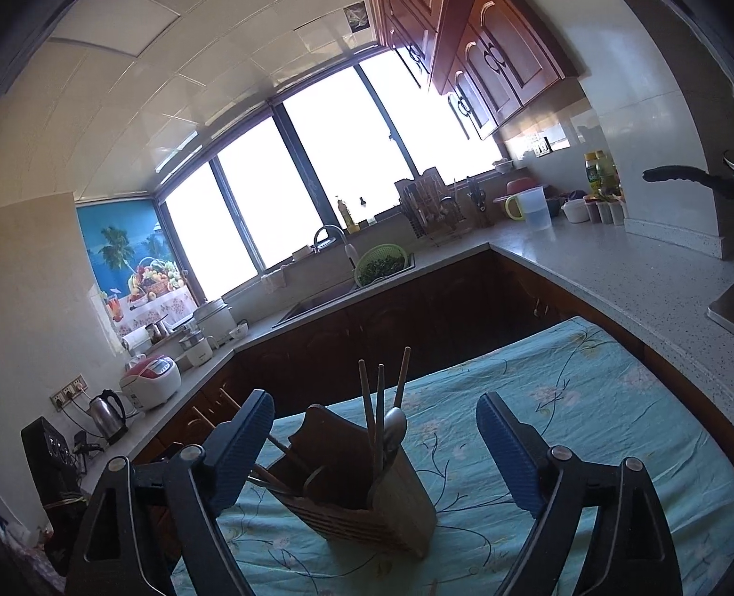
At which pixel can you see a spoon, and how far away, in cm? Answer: (395, 426), 20 cm
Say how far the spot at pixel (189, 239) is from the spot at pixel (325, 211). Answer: 122 cm
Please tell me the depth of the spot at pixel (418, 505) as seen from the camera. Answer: 22 cm
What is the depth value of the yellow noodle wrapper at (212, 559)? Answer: Not visible
